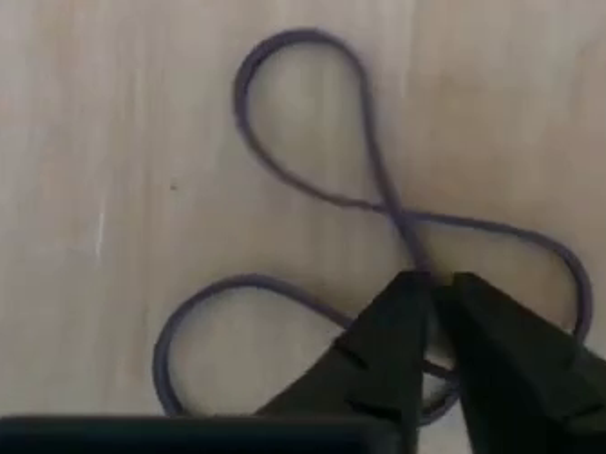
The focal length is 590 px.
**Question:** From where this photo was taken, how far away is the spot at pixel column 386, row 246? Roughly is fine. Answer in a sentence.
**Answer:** The distance from the camera to the spot at pixel column 386, row 246 is 77 millimeters.

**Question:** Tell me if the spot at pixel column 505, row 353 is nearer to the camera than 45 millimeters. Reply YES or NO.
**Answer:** NO

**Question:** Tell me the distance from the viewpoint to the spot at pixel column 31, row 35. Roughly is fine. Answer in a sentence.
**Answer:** From where the picture was taken, the spot at pixel column 31, row 35 is about 81 millimeters away.

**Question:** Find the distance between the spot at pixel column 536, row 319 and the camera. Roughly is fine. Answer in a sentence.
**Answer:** As far as I can tell, the spot at pixel column 536, row 319 is 79 millimeters from the camera.

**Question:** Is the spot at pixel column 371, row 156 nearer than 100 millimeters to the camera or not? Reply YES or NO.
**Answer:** YES

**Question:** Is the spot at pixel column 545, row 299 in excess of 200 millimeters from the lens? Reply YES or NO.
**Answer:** NO

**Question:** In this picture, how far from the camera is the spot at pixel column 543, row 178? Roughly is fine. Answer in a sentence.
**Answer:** The distance between the lens and the spot at pixel column 543, row 178 is 74 millimeters.

